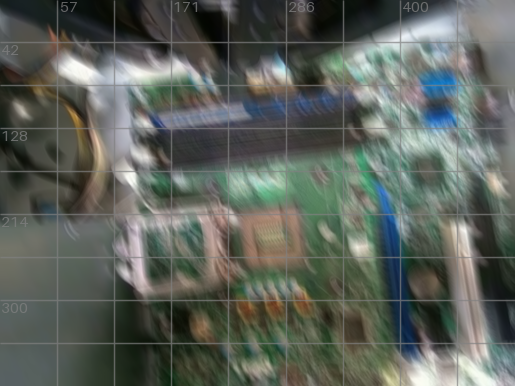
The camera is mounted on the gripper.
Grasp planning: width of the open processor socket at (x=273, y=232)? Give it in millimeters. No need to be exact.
40 mm
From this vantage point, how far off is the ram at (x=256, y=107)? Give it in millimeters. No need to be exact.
203 mm
